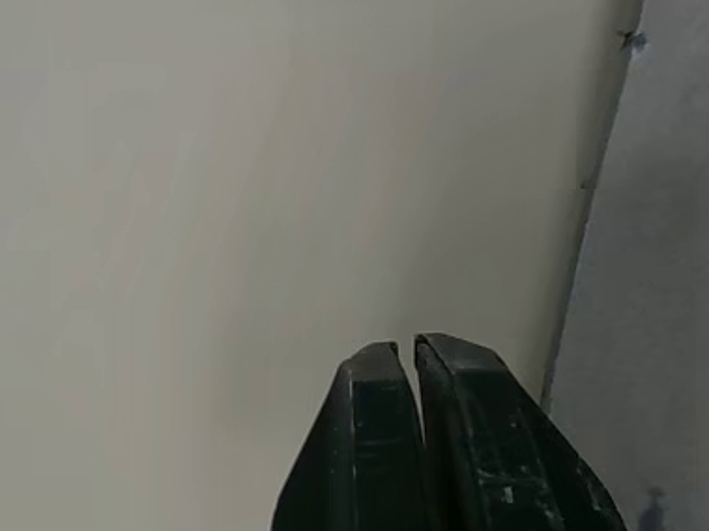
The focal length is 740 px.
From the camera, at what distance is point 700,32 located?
11.3cm

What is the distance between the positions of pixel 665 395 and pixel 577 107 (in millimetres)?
50

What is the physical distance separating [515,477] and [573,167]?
2.72 inches

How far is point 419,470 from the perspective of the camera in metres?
0.070

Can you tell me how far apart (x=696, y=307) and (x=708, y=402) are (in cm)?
1.3

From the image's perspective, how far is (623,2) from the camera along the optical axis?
122 mm

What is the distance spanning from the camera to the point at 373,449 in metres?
0.071

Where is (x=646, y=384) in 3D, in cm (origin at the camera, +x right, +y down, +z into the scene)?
(4.1, 1.7, 10.3)

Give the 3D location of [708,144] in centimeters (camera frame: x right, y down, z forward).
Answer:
(5.2, -1.8, 11.0)

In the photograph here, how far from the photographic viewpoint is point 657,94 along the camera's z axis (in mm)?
116

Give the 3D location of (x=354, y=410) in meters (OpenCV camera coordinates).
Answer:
(0.000, 0.015, 0.077)

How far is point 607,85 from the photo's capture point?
0.397 ft

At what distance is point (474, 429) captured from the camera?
0.239ft

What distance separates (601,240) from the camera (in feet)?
0.385

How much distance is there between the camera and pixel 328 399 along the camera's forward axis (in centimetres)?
8.2
